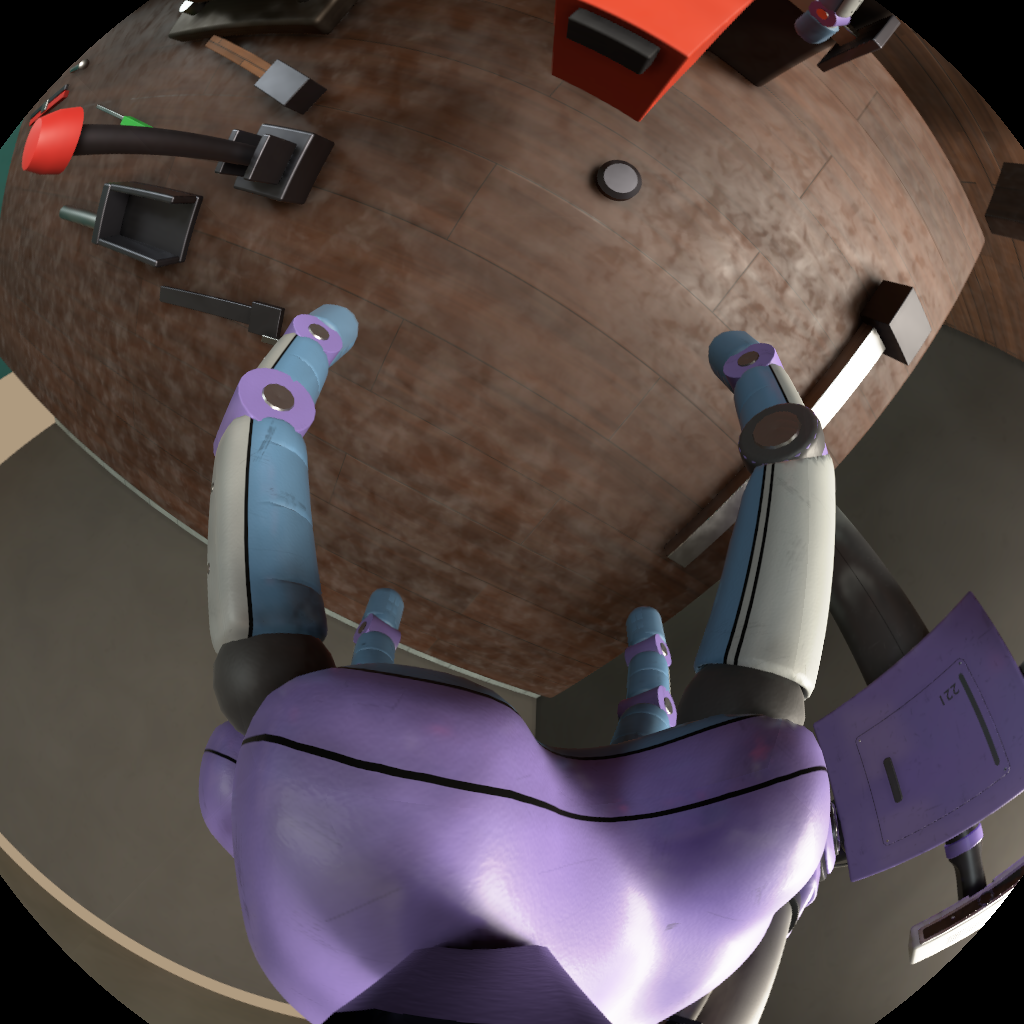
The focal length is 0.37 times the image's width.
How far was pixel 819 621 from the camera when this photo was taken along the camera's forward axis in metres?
0.047

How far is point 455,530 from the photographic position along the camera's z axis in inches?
25.49

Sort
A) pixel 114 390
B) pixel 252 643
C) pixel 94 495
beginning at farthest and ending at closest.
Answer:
pixel 94 495 > pixel 114 390 > pixel 252 643

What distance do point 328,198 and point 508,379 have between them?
0.368 metres

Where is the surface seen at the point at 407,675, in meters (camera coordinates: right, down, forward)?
(-0.011, 0.017, 0.035)

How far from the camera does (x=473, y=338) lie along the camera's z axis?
17.98 inches

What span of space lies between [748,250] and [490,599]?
2.450ft

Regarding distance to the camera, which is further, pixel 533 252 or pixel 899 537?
pixel 899 537

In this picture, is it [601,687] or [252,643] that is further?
[601,687]

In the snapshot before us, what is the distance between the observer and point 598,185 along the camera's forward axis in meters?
0.318

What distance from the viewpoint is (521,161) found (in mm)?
314

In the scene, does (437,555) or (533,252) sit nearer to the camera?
(533,252)

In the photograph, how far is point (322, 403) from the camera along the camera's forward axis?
0.519 meters

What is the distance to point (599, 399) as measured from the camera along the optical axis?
495mm

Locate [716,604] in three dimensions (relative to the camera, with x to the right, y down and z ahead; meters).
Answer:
(0.038, 0.017, 0.061)

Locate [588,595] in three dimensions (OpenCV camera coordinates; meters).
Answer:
(0.151, 0.165, 0.723)

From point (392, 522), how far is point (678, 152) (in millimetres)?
720

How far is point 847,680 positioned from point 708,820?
1.478 meters

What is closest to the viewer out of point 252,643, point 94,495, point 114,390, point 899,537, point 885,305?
point 252,643

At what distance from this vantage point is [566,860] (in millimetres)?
26

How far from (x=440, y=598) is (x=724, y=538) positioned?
1.872ft

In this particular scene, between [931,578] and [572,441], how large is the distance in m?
1.340

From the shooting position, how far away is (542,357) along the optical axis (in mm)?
467
